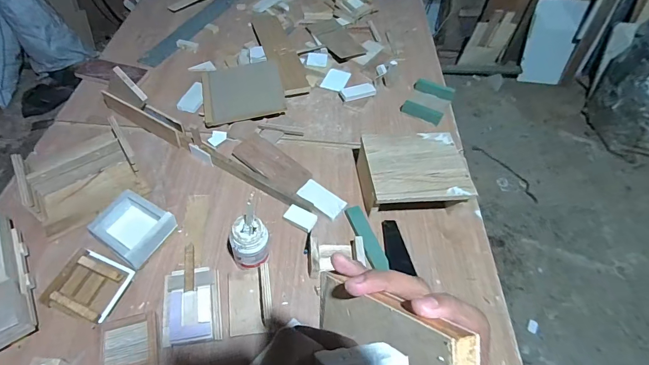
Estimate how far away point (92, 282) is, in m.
0.71
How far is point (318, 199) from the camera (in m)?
0.87
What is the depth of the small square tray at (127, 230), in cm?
80.5
